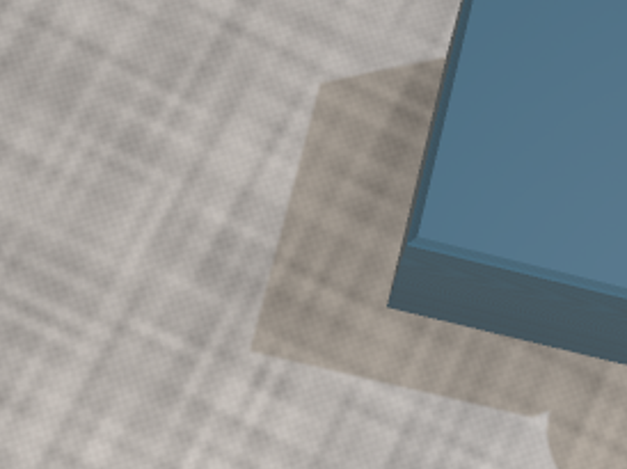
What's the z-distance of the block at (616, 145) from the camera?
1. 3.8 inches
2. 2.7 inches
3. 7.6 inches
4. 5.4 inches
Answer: 4.
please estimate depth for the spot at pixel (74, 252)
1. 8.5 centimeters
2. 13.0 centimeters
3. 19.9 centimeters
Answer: 3.
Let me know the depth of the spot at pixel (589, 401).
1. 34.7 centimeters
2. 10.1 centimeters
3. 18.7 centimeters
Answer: 3.
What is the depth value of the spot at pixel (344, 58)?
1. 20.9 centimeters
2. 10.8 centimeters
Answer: 1.
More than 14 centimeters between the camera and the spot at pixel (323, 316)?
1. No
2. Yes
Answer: 2.
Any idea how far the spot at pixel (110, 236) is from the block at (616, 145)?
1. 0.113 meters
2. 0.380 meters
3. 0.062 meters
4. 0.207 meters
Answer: 1.
